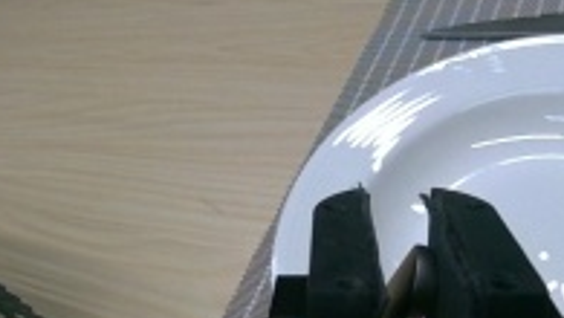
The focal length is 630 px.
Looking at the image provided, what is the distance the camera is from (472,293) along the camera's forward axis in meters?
0.075

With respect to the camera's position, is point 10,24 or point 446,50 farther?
point 10,24

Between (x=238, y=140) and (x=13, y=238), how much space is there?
0.152m

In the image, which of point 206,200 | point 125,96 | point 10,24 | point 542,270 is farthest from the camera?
point 10,24

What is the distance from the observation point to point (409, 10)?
0.412m

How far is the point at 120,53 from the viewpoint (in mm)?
517

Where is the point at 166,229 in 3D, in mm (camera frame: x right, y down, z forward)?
(-63, 40, 355)

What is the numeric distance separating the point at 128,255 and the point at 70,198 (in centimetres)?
7.9

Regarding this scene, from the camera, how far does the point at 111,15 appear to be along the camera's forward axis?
570 millimetres

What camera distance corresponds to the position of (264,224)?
1.082 ft

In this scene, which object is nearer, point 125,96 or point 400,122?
point 400,122

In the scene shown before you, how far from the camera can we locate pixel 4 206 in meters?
0.429

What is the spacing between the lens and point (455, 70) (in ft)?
0.995

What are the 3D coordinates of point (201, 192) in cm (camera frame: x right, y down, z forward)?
(-4.5, 1.9, 36.6)

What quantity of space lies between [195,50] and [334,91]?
0.139 m

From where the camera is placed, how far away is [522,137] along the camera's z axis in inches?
11.28

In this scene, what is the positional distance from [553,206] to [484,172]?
0.036 m

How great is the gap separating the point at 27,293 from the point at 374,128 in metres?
0.216

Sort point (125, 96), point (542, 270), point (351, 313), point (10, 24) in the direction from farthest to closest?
point (10, 24)
point (125, 96)
point (542, 270)
point (351, 313)

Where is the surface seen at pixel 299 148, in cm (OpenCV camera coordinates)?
(1.1, -0.5, 36.0)

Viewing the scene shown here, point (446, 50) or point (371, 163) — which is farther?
point (446, 50)

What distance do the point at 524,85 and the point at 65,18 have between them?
44.9cm

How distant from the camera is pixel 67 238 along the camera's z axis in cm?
38.1
